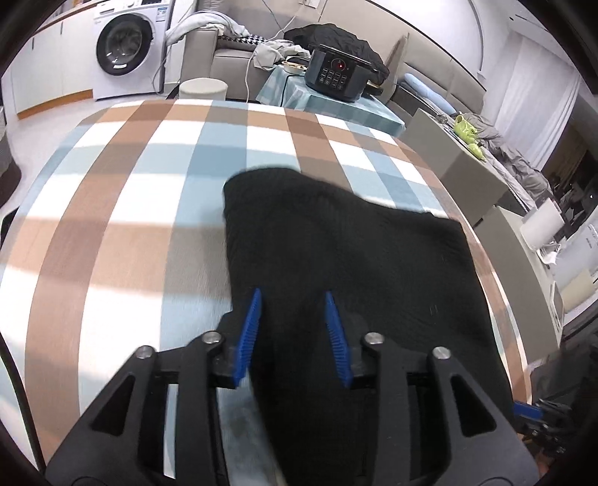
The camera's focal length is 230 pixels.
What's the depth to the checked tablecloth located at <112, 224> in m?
Its depth is about 0.160 m.
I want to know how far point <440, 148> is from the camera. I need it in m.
Roughly 0.725 m.
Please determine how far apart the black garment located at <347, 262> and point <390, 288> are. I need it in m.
Roughly 0.043 m in a straight line.
